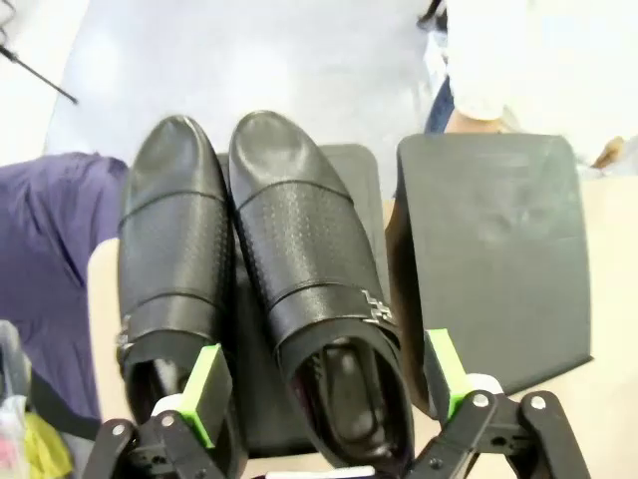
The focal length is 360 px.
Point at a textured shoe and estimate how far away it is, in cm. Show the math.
Position in the image: (309, 258)
Edges: (265, 311), (377, 276)
Apparent span = sqrt((377 - 265)^2 + (311 - 276)^2) = 117 px
Physical span ≈ 7.4 cm
Distance from the camera = focal length * physical span / apparent span = 360 * 7.4 / 117 = 22.8 cm
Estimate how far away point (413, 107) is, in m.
1.545
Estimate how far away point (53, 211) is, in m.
0.554
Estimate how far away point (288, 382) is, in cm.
18.4
